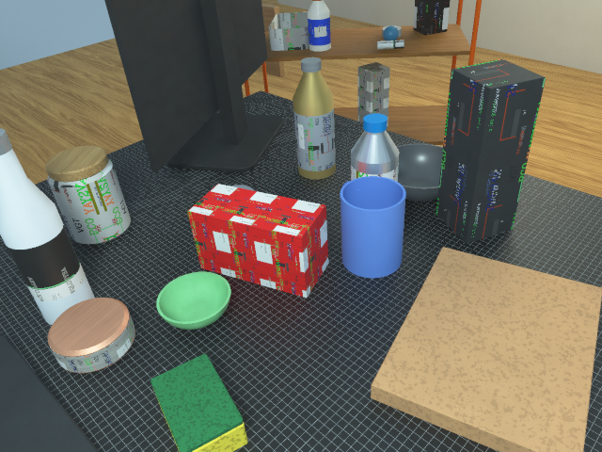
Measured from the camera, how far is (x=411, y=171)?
80.2cm

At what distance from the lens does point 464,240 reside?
2.169 ft

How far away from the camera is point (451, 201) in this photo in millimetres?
666

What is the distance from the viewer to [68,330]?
534 mm

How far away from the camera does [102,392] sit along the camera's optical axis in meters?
0.508

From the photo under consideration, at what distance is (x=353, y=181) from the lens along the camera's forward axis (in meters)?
0.615

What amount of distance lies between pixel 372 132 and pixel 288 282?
213 mm

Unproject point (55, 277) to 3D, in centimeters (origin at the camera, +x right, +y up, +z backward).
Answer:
(-27.1, -5.6, -55.1)

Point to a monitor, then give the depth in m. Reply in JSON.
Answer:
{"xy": [195, 80], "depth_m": 0.794}

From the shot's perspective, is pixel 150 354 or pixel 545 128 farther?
pixel 545 128

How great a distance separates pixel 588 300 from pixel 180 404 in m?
0.431

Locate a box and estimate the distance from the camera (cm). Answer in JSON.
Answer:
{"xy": [486, 146], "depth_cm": 57.8}

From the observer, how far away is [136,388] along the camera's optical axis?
509mm

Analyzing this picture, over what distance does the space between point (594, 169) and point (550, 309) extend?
206.1 cm

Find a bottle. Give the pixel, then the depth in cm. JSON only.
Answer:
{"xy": [314, 122], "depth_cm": 76.3}

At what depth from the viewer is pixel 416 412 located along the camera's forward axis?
45.7 cm

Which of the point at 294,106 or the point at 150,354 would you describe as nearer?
the point at 150,354

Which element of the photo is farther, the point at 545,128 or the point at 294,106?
the point at 545,128

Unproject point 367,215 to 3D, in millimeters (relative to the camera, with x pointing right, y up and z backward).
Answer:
(75, 12, -564)

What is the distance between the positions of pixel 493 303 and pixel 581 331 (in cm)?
8.6

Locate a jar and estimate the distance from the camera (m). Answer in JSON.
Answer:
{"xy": [88, 194], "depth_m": 0.665}
